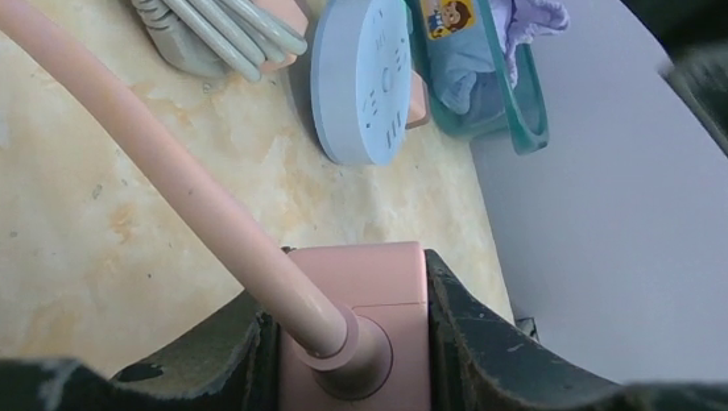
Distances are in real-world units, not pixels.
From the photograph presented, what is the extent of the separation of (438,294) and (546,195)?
0.663m

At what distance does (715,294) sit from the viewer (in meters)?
0.673

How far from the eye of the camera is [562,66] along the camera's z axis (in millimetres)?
710

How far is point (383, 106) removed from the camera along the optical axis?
0.359 meters

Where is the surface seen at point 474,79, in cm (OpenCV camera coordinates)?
(10.6, -12.2, 54.8)

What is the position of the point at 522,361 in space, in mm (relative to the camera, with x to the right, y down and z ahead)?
(22, 21, 78)

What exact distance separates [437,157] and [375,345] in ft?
1.558

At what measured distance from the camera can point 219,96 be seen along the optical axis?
0.894 ft

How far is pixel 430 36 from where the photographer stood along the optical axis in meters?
0.539

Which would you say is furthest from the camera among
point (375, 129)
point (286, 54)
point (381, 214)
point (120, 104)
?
point (381, 214)

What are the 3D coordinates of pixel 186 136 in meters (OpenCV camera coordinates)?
(-0.077, -0.030, 0.246)

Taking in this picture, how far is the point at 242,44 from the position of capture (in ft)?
0.777

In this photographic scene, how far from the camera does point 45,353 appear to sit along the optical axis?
171 millimetres

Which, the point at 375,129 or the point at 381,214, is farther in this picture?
the point at 381,214

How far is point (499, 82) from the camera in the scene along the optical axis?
50.9 centimetres

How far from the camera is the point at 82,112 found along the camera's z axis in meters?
0.200

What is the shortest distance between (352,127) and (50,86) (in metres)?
0.164

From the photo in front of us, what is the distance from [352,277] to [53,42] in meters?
0.063

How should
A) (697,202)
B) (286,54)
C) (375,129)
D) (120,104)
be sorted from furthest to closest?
(697,202)
(375,129)
(286,54)
(120,104)

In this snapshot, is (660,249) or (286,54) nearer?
(286,54)

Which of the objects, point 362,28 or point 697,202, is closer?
point 362,28

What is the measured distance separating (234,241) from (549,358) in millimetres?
47

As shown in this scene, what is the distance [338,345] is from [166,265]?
153 millimetres
